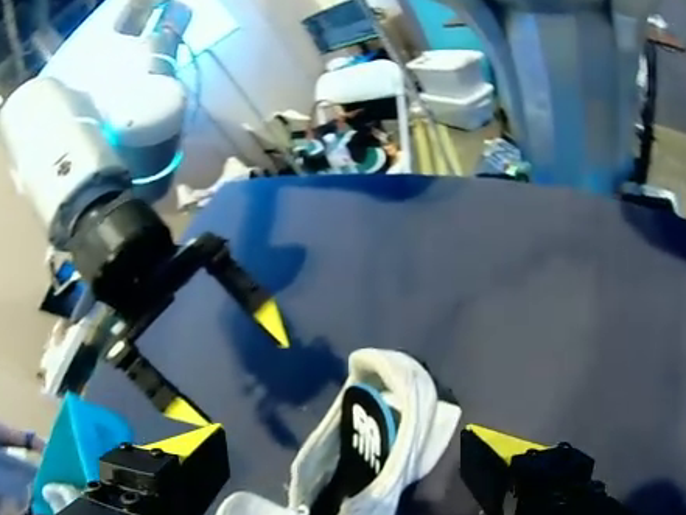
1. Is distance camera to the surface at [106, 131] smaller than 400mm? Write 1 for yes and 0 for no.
1
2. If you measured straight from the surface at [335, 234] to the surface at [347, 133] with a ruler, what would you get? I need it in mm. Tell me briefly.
Around 791mm.
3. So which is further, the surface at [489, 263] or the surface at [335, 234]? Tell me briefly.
The surface at [335, 234] is farther.
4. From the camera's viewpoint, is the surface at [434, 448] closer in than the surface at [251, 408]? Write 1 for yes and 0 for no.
1
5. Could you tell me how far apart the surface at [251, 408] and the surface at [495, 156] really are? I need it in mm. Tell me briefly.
Somewhere around 1112mm.
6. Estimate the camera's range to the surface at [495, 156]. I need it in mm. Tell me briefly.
Roughly 1066mm from the viewpoint.
